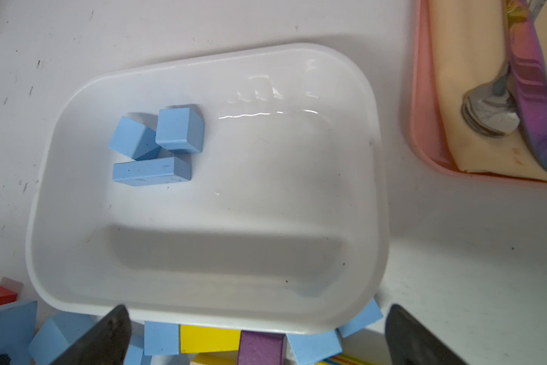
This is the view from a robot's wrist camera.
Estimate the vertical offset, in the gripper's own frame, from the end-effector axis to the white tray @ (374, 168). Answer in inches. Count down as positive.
-1.0
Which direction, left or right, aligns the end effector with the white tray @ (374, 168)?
right
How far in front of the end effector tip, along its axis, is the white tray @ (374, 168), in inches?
2.6
